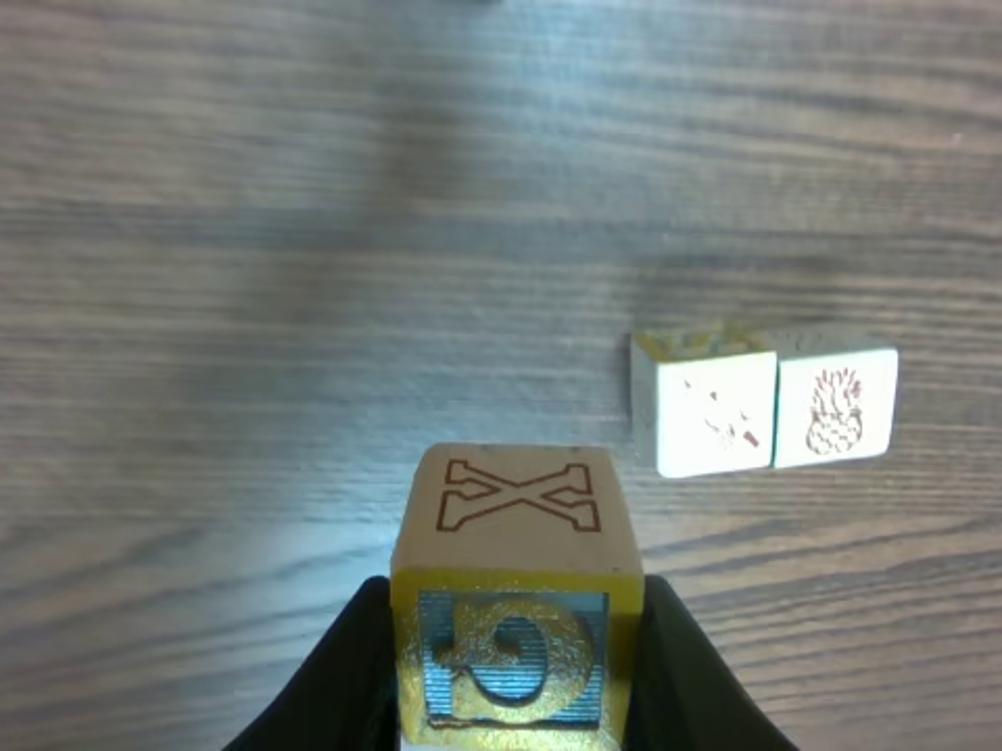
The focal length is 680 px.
How wide do my fingers need to spread to hold the pineapple block @ (838, 364) in meters? Tell me briefly. Answer: The estimated width of the pineapple block @ (838, 364) is 0.030 metres.
How much distance separates the camera from the yellow block @ (516, 580) in meters? Tell me briefly. Answer: The yellow block @ (516, 580) is at a depth of 0.081 metres.
Along the viewing direction, how far away is the pineapple block @ (838, 364) in meters? Tell me briefly. Answer: The pineapple block @ (838, 364) lies at roughly 0.165 metres from the camera.
